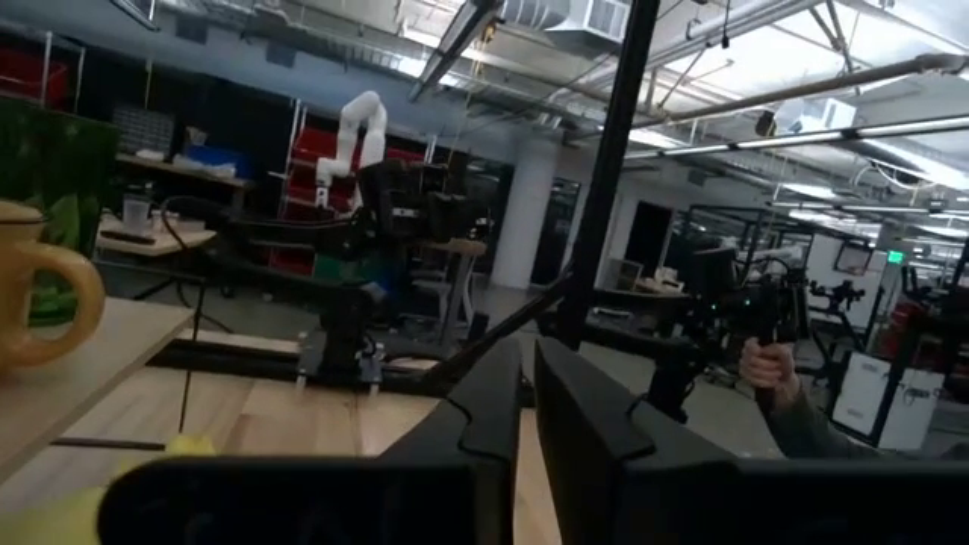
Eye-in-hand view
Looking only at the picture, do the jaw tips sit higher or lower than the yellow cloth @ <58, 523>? higher
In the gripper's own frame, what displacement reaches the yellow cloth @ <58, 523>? left 303 mm, down 214 mm, forward 157 mm
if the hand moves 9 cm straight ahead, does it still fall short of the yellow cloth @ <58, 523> yes
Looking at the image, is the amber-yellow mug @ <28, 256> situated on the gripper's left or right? left
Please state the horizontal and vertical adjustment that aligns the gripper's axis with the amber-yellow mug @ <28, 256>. left 263 mm, down 24 mm
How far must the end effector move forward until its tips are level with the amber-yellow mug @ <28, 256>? 157 mm
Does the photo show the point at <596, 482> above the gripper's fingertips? no
